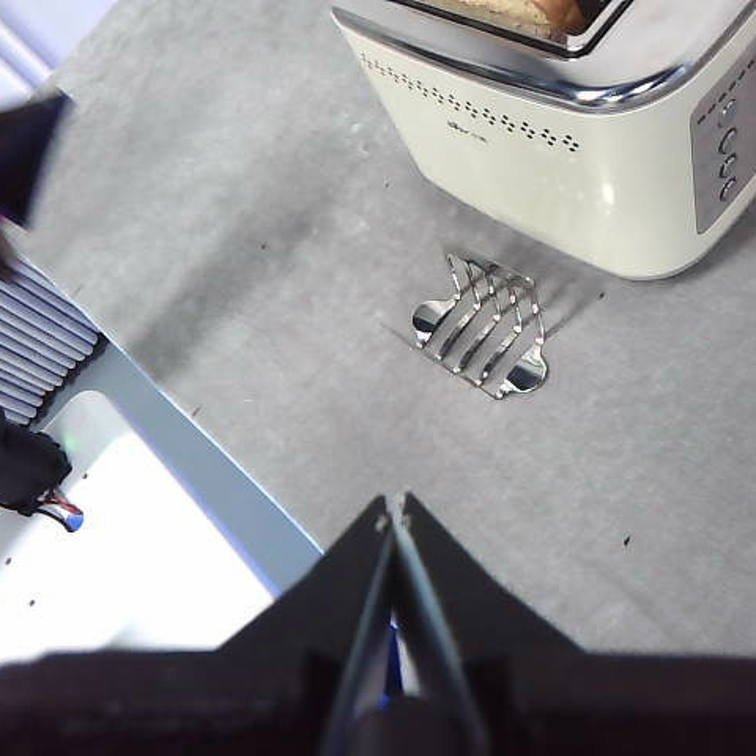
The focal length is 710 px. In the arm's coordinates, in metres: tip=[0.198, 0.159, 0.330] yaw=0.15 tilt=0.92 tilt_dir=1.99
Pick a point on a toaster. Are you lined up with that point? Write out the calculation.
Toaster: at (622, 137)
Spot straight below the gripper: (587, 699)
Offset right in the image ~ 0.062 m
Offset up in the image ~ 0.227 m
Image right, in the arm's axes = (cos(yaw), sin(yaw)) = (cos(0.15), sin(0.15)) = (0.989, 0.149)
Image up, in the arm's axes = (-sin(yaw), cos(yaw)) = (-0.149, 0.989)
Move = offset right * image right + offset up * image up = 0.062 * (0.989, 0.149) + 0.227 * (-0.149, 0.989) = (0.027, 0.234) m
Target = tip + move = (0.198, 0.159) + (0.027, 0.234) = (0.225, 0.393) m
Distance to move = sqrt(0.027**2 + 0.234**2) = 0.236 m
Lined up (within 0.02 m)? 0.236 >= 0.02, so no
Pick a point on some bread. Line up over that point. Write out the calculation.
Bread: at (534, 24)
Spot straight below the gripper: (587, 699)
Offset right in the image ~ 0.030 m (measured in the arm's xy plane; from this camera angle, the point appears left of the landing spot)
Offset up in the image ~ 0.286 m
Image right, in the arm's axes = (cos(yaw), sin(yaw)) = (cos(0.15), sin(0.15)) = (0.989, 0.149)
Image up, in the arm's axes = (-sin(yaw), cos(yaw)) = (-0.149, 0.989)
Move = offset right * image right + offset up * image up = 0.030 * (0.989, 0.149) + 0.286 * (-0.149, 0.989) = (-0.013, 0.287) m
Target = tip + move = (0.198, 0.159) + (-0.013, 0.287) = (0.185, 0.446) m
Distance to move = sqrt((-0.013)**2 + 0.287**2) = 0.287 m
Lined up before the move (within 0.02 m)? 0.287 >= 0.02, so no
